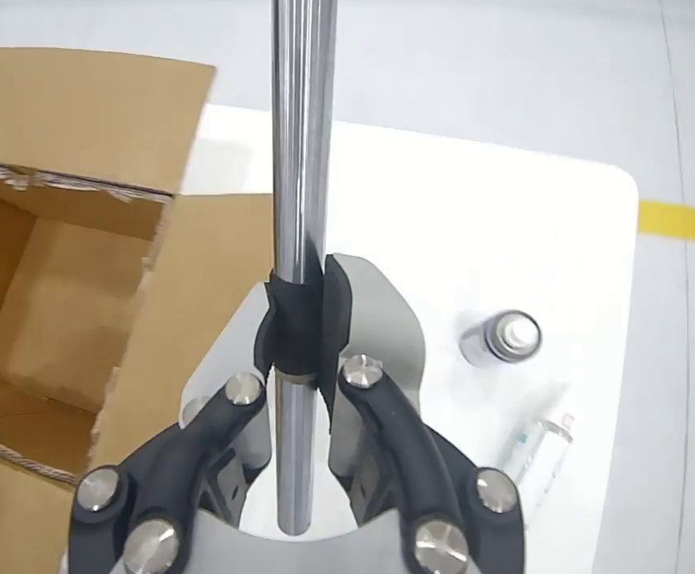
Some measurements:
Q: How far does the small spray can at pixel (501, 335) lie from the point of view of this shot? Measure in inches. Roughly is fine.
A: Approx. 13 inches.
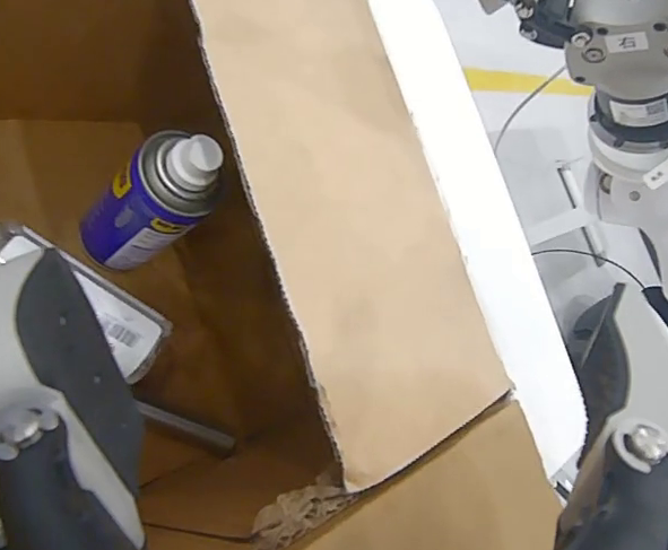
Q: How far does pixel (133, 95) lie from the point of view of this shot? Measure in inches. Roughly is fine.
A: Approx. 12 inches.
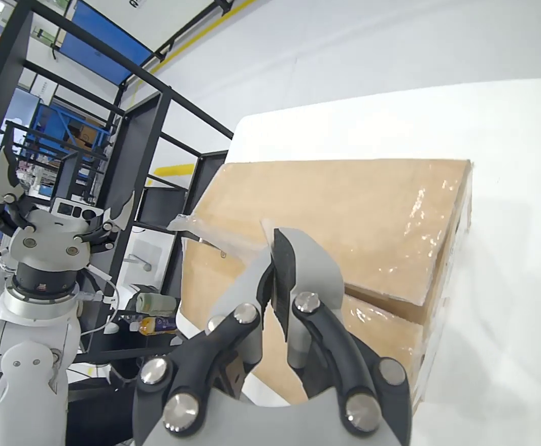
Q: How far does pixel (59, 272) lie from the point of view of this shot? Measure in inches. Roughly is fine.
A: Approx. 11 inches.
